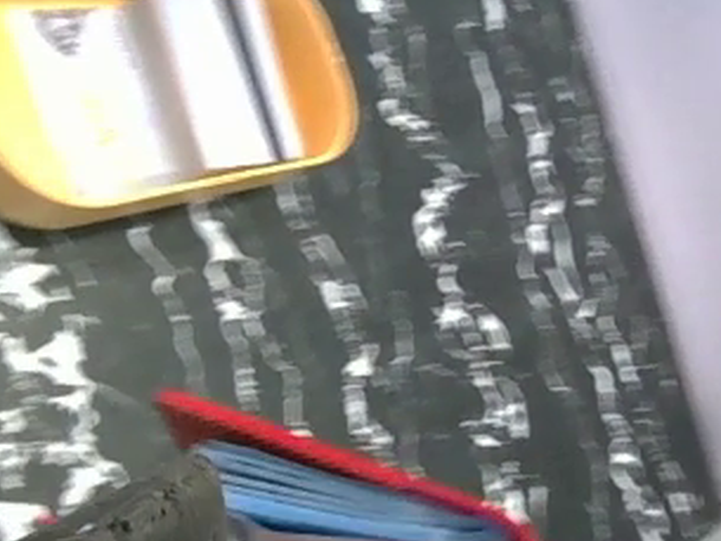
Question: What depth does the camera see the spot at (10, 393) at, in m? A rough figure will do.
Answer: 0.42 m

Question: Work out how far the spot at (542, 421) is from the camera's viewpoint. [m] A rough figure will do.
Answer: 0.63 m

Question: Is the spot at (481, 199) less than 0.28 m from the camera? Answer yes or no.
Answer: no

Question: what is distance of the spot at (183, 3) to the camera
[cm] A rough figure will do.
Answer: 49 cm

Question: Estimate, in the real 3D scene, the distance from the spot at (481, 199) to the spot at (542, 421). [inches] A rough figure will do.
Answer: 6 in

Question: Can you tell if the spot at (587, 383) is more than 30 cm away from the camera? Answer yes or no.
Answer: yes

